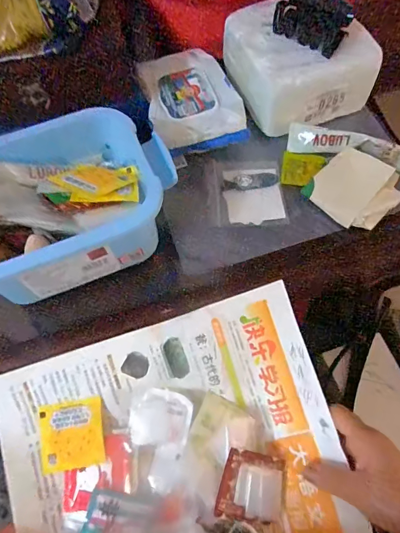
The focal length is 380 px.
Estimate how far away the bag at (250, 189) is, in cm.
43.4
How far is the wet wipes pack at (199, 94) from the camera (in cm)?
47.0
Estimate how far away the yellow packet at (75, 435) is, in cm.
38.3
